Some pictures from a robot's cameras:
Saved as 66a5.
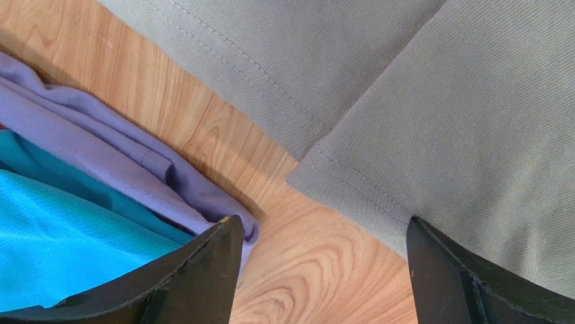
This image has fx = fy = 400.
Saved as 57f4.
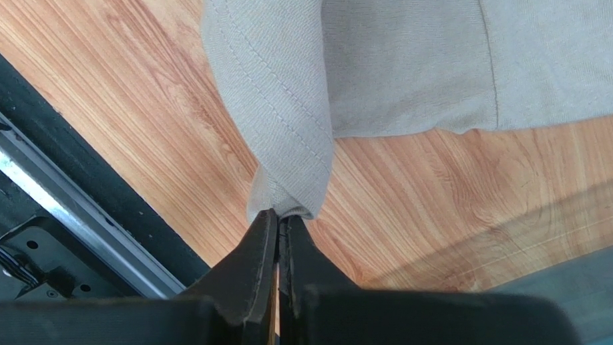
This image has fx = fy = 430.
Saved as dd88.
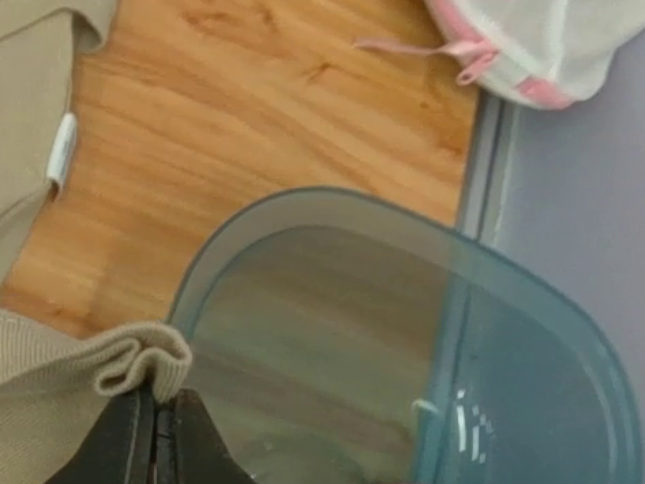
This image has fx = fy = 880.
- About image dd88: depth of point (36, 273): 14.7 inches
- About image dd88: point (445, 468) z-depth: 18.3 inches
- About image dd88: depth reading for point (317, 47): 19.1 inches
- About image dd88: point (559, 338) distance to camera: 17.1 inches
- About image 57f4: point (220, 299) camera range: 2.9 inches
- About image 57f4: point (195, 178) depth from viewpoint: 8.9 inches
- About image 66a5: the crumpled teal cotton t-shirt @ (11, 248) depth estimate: 7.5 inches
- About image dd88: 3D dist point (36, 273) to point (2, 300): 0.8 inches
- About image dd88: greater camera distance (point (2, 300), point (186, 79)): point (186, 79)
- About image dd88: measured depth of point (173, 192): 16.5 inches
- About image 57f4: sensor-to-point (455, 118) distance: 8.3 inches
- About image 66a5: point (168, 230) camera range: 6.9 inches
